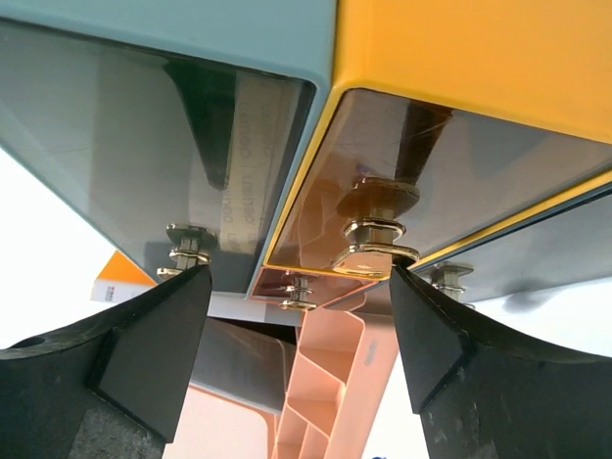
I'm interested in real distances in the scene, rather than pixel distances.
* **Euclidean distance pixel x=99, y=123 to pixel x=439, y=180:** 3 inches
* **deeper of pixel x=99, y=123 and pixel x=36, y=329:** pixel x=36, y=329
* **pixel x=531, y=73 depth (from camera):** 3 inches
* **depth order pixel x=60, y=423 vs pixel x=18, y=298 - farther:** pixel x=18, y=298
* **estimated depth of pixel x=171, y=423:** 4 inches
* **pixel x=439, y=180 distance from viewpoint:** 4 inches
